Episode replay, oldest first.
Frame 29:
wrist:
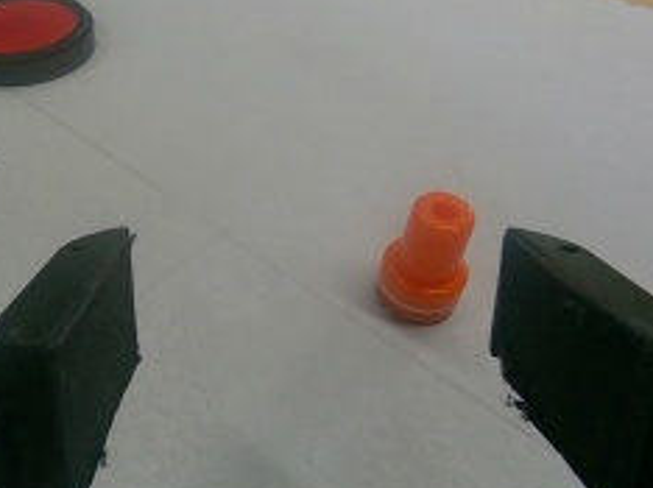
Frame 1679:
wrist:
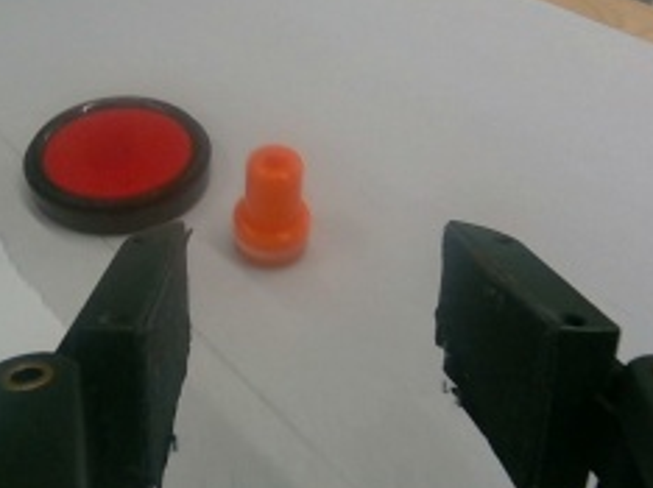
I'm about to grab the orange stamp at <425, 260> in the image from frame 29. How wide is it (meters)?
Approximately 0.024 meters.
